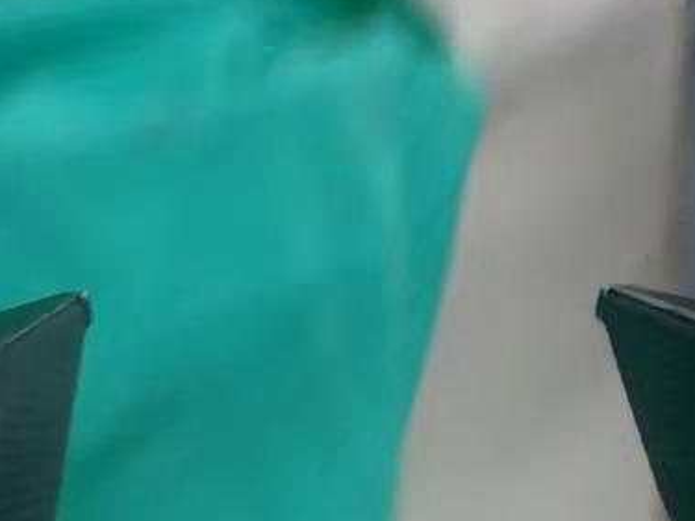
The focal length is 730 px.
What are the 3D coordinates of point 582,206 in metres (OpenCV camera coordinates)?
(0.061, -0.014, 0.199)

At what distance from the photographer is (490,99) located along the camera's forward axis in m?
0.206

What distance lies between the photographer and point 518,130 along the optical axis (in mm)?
204

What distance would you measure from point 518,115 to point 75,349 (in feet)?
0.493

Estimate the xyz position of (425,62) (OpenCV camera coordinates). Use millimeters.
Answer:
(21, -55, 205)

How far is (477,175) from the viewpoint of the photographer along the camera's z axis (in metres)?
0.194

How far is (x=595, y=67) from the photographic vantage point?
0.732 ft

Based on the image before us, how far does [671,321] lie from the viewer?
3.52 inches

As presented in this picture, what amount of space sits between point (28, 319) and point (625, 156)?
0.580 feet

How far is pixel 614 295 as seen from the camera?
0.104 meters

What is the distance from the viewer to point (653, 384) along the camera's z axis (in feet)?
0.309

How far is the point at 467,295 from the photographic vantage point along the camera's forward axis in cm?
17.8

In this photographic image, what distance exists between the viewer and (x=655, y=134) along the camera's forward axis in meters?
0.217

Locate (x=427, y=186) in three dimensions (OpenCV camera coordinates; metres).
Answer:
(0.019, -0.019, 0.187)
